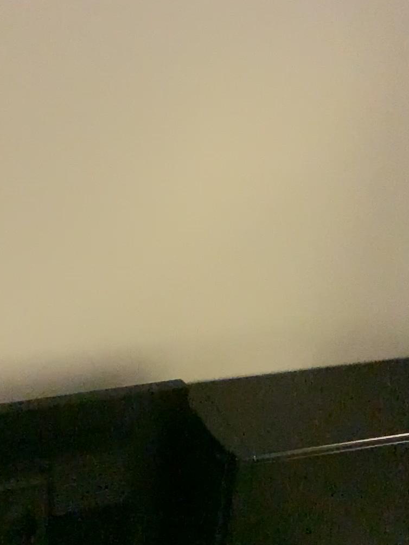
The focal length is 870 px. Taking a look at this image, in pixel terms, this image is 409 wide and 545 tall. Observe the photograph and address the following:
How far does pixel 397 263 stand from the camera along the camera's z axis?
4.62ft

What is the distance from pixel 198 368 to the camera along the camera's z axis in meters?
1.34

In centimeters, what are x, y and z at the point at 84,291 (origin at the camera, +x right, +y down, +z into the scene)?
(-17, 3, 122)

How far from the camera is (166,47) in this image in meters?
1.13

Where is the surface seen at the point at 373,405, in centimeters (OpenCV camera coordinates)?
(28, 22, 144)

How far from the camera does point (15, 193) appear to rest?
113 centimetres

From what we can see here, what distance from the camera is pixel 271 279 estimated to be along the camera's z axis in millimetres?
1326

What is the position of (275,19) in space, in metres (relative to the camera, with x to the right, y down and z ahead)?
(0.09, -0.34, 1.17)

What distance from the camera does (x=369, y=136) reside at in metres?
1.29

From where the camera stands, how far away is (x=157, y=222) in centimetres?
122

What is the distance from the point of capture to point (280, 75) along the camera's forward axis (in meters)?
1.20

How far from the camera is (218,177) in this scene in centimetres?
123
